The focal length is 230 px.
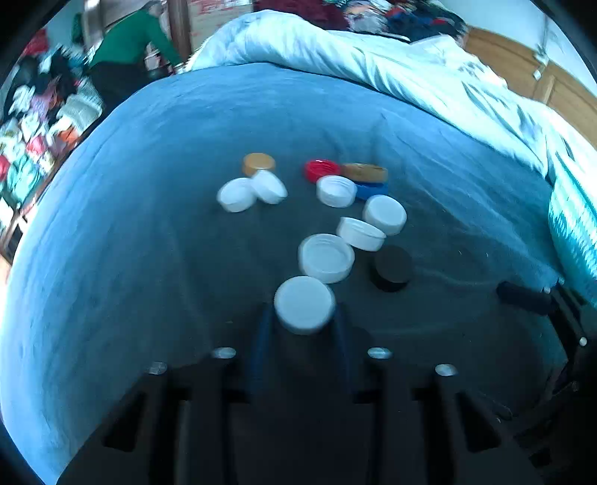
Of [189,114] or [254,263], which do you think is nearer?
[254,263]

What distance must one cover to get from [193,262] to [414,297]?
0.15 metres

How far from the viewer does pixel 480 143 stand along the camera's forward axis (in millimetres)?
351

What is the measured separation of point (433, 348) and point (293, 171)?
19.3 centimetres

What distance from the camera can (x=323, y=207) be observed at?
0.18 m

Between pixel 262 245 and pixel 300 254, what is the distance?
0.03 m

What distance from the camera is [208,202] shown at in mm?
187

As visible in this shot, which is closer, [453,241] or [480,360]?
[480,360]

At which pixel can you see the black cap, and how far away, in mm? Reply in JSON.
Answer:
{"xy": [393, 267], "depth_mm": 140}

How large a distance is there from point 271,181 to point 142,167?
18.8 centimetres

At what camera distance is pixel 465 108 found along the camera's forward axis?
35.4 centimetres

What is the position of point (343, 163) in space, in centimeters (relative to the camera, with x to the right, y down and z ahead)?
(4.3, -8.7, 20.8)

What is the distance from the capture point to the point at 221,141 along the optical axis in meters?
0.26

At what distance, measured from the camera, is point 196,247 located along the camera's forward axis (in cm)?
15.8

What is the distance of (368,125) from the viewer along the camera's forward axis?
0.30 m

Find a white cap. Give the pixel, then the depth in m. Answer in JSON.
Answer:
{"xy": [304, 303], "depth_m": 0.117}

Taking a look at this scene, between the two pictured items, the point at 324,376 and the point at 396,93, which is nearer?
the point at 324,376

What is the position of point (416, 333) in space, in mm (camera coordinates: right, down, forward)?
(71, 49, 120)

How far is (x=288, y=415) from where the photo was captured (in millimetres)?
93
